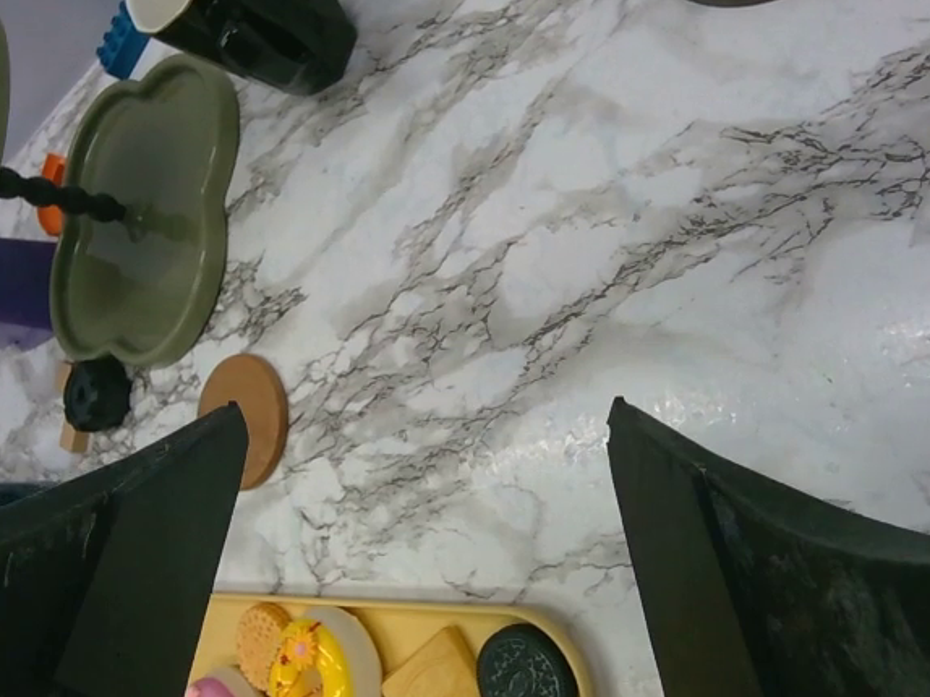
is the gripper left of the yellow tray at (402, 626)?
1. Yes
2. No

2

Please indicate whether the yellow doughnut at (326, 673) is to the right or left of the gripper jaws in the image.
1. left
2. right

1

